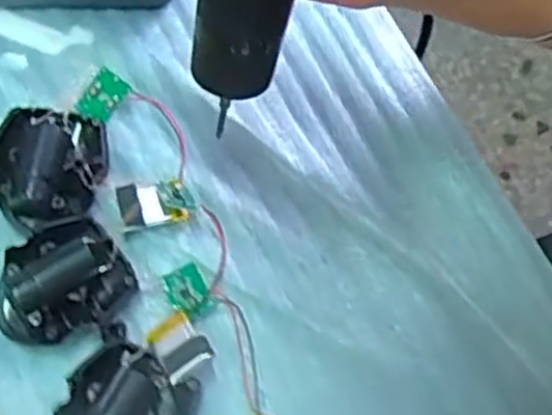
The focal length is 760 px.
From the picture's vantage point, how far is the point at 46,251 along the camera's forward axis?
33.2cm

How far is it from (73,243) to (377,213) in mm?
141

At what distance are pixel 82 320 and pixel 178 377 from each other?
53 millimetres

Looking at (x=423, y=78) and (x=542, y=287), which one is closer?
(x=542, y=287)

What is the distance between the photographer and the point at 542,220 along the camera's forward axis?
1181 millimetres

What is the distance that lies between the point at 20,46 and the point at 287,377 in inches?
8.60

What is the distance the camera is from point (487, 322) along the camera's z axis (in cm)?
33.9

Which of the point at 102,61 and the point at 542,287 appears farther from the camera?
the point at 102,61

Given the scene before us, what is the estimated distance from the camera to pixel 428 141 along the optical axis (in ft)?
1.26

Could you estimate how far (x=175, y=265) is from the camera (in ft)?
1.14

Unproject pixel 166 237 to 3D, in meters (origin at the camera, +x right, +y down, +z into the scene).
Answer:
(-0.051, 0.014, 0.352)

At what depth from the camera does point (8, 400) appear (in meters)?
0.32

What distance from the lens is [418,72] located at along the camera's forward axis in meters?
0.40

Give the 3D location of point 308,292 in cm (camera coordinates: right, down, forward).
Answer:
(1.4, 3.8, 34.6)

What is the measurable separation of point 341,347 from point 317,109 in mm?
120

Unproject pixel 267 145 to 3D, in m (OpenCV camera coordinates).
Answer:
(-0.004, -0.030, 0.375)

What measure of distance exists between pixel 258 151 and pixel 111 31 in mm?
105

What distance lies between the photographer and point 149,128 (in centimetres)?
37.5

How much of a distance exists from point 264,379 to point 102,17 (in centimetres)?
20.9

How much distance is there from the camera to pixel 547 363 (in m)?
0.33
